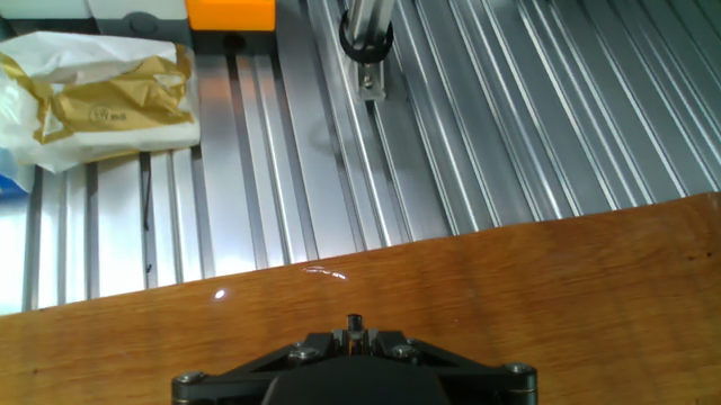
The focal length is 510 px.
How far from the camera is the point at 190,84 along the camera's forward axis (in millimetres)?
412

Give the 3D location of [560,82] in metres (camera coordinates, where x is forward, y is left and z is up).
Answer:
(0.530, -0.204, 0.120)

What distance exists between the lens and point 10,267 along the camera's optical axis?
1.200 ft

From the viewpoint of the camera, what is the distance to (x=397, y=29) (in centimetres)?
52.8

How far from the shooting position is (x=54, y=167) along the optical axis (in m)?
0.38

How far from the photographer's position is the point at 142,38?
44.3 centimetres

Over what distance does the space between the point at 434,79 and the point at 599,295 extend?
0.25m

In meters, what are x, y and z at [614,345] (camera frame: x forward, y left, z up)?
(0.404, -0.198, -0.117)

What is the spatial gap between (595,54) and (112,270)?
0.52m

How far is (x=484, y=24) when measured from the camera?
1.809ft

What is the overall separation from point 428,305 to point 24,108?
0.32m

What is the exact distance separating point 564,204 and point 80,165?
413 millimetres

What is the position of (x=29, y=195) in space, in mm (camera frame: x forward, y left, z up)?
(392, 256, 2)

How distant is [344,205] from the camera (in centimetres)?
42.9

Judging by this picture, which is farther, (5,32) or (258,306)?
(5,32)

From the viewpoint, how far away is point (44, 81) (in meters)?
0.35

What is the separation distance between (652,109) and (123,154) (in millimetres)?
511

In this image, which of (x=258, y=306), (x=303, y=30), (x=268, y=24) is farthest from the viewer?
(x=303, y=30)

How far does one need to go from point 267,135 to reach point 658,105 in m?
0.41

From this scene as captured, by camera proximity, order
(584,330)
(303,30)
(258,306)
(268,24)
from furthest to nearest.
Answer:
(303,30), (268,24), (584,330), (258,306)

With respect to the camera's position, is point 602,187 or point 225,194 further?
point 602,187

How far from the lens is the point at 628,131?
1.685 feet
